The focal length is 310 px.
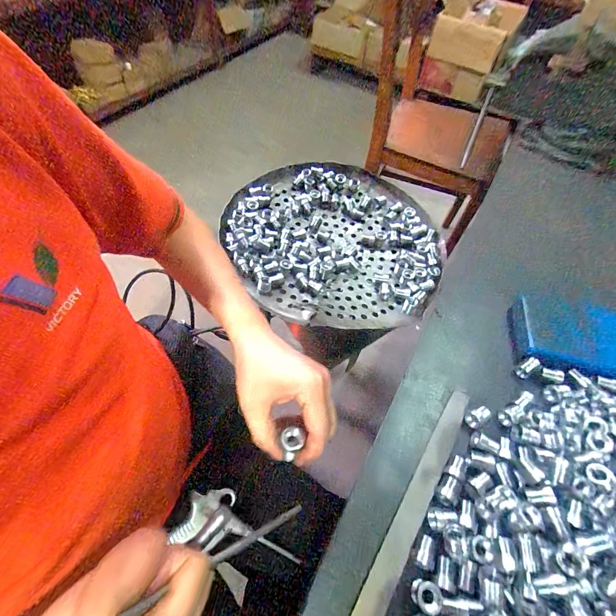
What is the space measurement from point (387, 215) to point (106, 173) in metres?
0.49

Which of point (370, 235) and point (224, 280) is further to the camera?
point (370, 235)

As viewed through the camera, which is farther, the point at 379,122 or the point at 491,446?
the point at 379,122

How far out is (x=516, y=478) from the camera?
323mm

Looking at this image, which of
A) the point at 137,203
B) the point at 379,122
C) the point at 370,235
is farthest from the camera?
the point at 370,235

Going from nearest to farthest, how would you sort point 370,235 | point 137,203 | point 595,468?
point 137,203
point 595,468
point 370,235

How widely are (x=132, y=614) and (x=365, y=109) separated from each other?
1.738ft

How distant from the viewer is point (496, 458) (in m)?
0.33

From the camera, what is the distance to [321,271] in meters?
0.53

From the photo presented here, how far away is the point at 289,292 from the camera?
0.50m

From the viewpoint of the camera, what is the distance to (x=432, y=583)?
0.27 m

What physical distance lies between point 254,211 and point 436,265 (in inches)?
13.18

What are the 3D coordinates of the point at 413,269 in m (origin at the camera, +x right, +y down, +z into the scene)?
(0.179, -0.066, 0.536)

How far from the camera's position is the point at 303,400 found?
251 millimetres

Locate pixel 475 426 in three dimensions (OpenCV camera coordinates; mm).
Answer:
(190, 134, 360)

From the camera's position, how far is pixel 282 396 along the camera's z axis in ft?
0.85

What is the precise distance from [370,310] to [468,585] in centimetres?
33.1

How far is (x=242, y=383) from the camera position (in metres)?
0.27

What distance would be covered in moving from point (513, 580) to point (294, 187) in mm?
631

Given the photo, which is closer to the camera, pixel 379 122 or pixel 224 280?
pixel 224 280

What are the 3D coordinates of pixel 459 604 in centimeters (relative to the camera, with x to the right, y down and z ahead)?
(12.8, 25.0, 26.8)

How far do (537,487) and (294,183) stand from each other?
0.59 metres

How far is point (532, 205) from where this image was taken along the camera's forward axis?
1.736 ft
